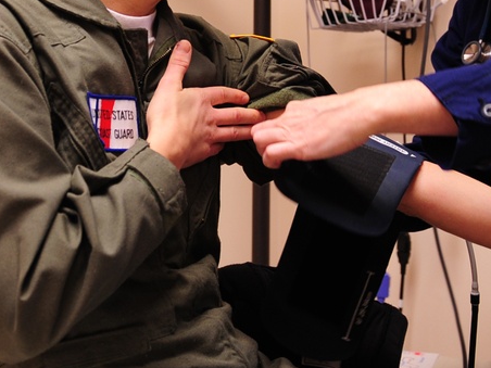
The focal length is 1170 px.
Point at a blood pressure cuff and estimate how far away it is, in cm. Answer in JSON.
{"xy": [354, 186], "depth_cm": 145.6}
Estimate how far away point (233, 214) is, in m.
2.64
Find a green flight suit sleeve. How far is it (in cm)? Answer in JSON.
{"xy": [20, 198], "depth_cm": 129.3}
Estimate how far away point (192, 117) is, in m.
1.45
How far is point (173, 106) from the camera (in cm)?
144.4
